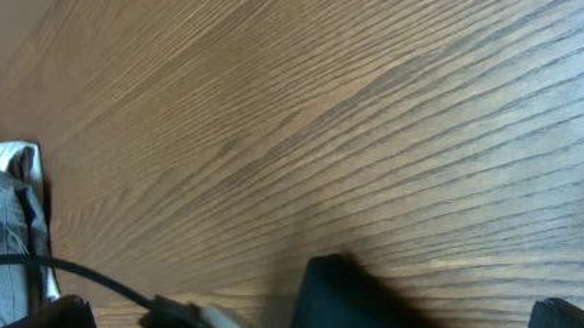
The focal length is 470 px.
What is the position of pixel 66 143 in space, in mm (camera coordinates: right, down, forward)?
(-284, -26, 597)

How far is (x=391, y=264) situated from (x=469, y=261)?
0.173 ft

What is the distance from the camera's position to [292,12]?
1.088ft

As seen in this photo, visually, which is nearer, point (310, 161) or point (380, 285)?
point (380, 285)

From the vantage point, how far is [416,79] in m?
0.273

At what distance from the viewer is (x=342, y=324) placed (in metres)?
0.296

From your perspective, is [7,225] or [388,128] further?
[7,225]

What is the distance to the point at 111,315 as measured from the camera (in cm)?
56.4

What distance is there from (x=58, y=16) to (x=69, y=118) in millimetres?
127

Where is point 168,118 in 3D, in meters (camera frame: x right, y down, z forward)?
(-0.117, -0.044, 0.446)

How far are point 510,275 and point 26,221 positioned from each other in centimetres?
60.5

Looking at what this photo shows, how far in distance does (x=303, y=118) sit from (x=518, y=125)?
0.147 metres

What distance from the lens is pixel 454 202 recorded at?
0.266m

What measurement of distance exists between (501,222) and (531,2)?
11.6cm

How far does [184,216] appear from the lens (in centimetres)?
44.4

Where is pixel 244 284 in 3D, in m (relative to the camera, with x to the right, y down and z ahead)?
(-0.039, 0.101, 0.397)

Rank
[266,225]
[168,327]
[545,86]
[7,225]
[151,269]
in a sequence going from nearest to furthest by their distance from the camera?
1. [545,86]
2. [168,327]
3. [266,225]
4. [151,269]
5. [7,225]

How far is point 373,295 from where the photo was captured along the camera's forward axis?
0.305 meters

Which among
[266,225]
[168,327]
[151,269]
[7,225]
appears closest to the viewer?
[168,327]

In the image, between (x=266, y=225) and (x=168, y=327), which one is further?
(x=266, y=225)

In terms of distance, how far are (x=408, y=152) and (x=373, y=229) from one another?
0.189 feet

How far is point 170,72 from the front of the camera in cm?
43.7

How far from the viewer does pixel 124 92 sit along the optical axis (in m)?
0.493
